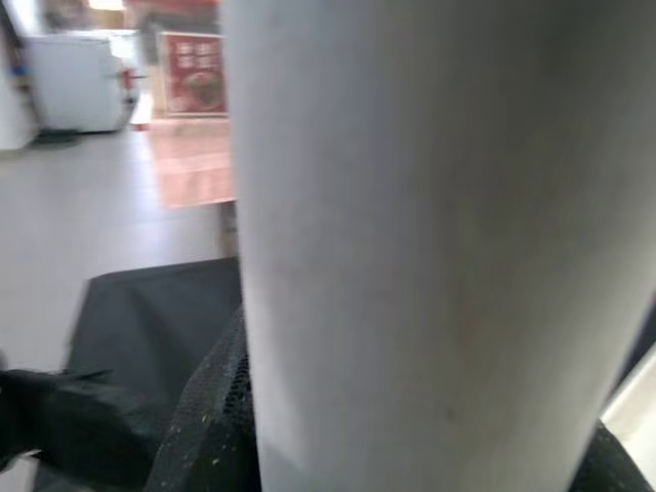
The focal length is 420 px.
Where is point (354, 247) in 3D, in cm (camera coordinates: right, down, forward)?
(0.3, 0.1, 4.7)

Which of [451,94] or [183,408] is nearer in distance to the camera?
[451,94]

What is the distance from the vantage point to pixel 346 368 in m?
0.05

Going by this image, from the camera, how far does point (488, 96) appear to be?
39mm

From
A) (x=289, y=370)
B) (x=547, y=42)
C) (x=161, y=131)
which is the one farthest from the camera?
(x=161, y=131)

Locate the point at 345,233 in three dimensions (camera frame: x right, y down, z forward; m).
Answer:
(0.002, -0.001, 0.047)

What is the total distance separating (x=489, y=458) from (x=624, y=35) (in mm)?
54

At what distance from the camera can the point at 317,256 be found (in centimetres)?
4.9

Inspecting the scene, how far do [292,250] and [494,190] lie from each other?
2.4 cm

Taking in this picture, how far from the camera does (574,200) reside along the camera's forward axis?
43 mm

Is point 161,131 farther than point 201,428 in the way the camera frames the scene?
Yes

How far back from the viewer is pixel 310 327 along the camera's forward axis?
0.175 feet

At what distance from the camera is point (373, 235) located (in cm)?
4.5

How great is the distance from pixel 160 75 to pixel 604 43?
0.71 m

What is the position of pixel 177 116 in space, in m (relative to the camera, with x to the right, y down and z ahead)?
(-0.244, -0.202, 0.672)

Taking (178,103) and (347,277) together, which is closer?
(347,277)

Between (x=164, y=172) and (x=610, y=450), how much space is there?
2.313ft

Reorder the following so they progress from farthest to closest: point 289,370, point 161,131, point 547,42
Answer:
1. point 161,131
2. point 289,370
3. point 547,42

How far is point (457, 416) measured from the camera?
0.06 meters

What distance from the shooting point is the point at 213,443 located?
0.199ft

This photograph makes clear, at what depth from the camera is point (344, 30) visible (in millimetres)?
40

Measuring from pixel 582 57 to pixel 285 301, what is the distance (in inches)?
1.63
